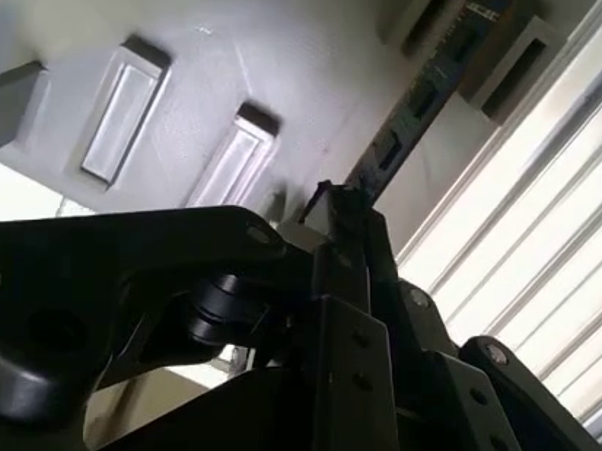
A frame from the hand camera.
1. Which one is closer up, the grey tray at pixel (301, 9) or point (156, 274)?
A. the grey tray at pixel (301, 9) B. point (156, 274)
B.
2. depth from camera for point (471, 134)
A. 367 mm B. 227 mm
B.
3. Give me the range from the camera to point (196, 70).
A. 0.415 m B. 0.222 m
B.
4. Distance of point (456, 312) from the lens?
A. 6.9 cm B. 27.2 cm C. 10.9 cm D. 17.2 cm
B.
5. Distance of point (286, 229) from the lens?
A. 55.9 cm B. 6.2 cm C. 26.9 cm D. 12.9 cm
D.
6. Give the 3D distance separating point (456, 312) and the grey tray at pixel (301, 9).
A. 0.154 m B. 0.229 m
A.
